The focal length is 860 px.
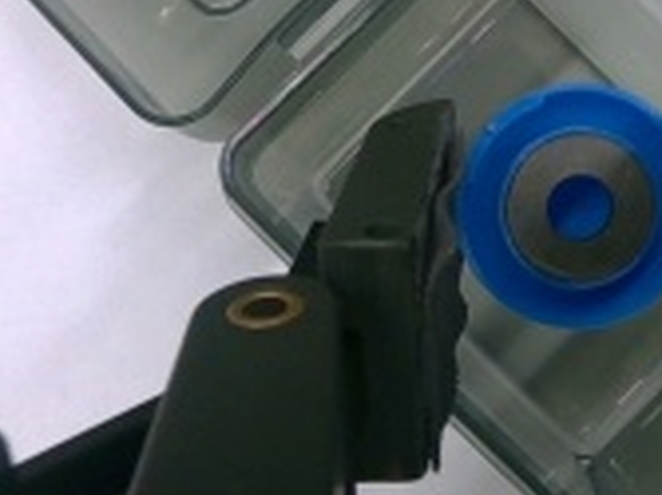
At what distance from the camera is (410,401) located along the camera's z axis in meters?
0.08

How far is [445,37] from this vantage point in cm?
13.7

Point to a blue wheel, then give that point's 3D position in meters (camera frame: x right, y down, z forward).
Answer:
(580,203), at (0.028, -0.005, 0.093)

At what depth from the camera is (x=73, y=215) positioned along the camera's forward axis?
15.2 cm

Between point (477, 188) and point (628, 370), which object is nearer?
point (477, 188)

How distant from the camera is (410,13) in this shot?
0.14 meters

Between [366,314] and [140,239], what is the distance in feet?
0.27

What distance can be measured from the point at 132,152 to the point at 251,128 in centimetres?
4.7

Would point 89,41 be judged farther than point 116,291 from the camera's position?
No

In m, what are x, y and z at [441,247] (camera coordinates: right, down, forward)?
(0.011, 0.000, 0.085)

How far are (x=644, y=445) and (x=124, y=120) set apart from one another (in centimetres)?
9.9

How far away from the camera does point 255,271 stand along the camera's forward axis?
14.7 cm

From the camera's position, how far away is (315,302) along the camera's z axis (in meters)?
0.07

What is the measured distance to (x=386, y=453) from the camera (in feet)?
0.27

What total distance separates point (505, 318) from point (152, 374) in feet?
0.19

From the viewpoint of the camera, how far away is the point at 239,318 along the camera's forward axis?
0.07 m

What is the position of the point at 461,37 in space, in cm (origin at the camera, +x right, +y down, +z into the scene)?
(2.1, -3.4, 13.7)

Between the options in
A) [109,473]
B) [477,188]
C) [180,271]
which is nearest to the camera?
[109,473]
